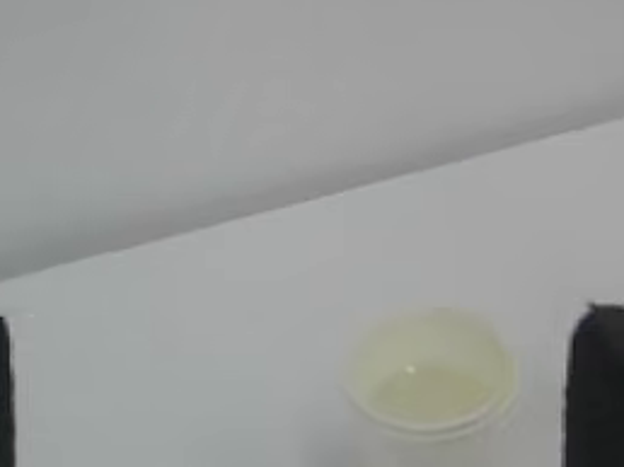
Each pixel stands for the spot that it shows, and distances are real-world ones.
pixel 170,378 to pixel 206,429 dist - 4.6cm
pixel 64,107 camera distance - 70.2cm
pixel 206,429 depth (from camera) - 59.3cm
distance camera to pixel 156,245 - 73.1cm
measured depth of pixel 35,110 - 69.8cm
sensor-to-pixel 170,378 distance - 62.8cm
